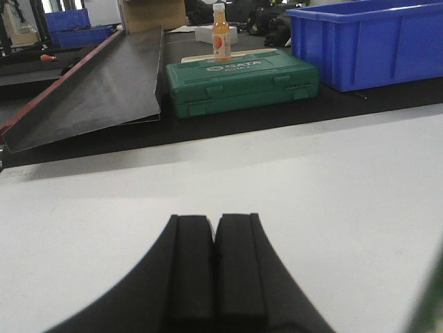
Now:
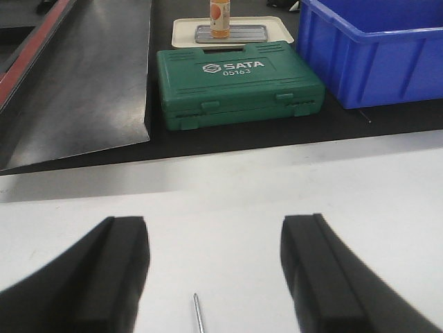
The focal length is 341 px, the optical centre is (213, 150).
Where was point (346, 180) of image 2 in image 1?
[349, 141]
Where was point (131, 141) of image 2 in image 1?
[145, 114]
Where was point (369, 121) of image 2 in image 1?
[366, 98]
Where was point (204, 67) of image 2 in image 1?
[208, 68]
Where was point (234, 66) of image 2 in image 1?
[235, 66]
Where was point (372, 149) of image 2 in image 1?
[372, 120]
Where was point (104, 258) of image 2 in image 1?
on the gripper
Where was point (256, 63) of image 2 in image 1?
[255, 62]
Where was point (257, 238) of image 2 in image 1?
[266, 183]
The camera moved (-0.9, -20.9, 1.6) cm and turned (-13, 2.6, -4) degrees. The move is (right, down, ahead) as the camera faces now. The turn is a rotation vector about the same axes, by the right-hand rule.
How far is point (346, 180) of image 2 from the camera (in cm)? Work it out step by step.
Same point in image 1: (349, 141)
Lens distortion: small
Corrected for the turn = (349, 141) rotated by (13, -2.6, 4) degrees = (338, 72)
Parallax in y = 72 - 180 = -108 px
Pixels from centre = 72 - 150 = -78 px
Depth = (focal length * move down - pixels from centre * move ahead) / parallax = (341 * (-20.9) - (-78) * 1.6) / (-108) = (-7126.9 - (-124.8)) / (-108) = -7002.1 / (-108) = 64.8 cm
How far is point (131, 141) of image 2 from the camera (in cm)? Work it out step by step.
Same point in image 1: (145, 114)
Lens distortion: small
Corrected for the turn = (145, 114) rotated by (13, -2.6, 4) degrees = (130, 26)
Parallax in y = 26 - 141 = -115 px
Pixels from centre = 26 - 150 = -124 px
Depth = (focal length * move down - pixels from centre * move ahead) / parallax = (341 * (-20.9) - (-124) * 1.6) / (-115) = (-7126.9 - (-198.4)) / (-115) = -6928.5 / (-115) = 60.2 cm
